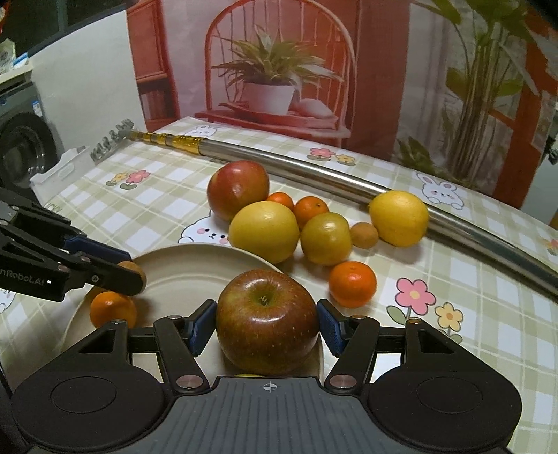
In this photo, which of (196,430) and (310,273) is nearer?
(196,430)

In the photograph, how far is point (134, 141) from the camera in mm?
491

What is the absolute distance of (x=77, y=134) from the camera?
1.05 m

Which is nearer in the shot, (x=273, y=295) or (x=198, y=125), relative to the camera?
(x=273, y=295)

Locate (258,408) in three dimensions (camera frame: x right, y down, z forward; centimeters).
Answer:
(-0.2, 3.5, 4.7)

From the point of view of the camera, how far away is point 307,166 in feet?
1.02

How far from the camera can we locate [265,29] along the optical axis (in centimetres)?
46.1

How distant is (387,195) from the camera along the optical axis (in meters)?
0.23

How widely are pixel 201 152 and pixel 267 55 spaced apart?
1.135 feet

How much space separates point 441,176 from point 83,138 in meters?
1.58

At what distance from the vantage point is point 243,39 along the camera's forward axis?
1.628ft

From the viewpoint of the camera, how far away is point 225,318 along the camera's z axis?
0.406ft

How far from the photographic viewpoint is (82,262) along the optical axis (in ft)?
0.42

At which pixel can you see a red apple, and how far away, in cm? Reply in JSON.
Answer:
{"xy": [267, 320], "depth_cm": 11.7}

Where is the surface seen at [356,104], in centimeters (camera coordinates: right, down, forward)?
(20.3, -32.1, 51.3)

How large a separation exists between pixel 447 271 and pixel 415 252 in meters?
0.04

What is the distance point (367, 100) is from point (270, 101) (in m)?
0.24

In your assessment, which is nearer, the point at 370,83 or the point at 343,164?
the point at 343,164
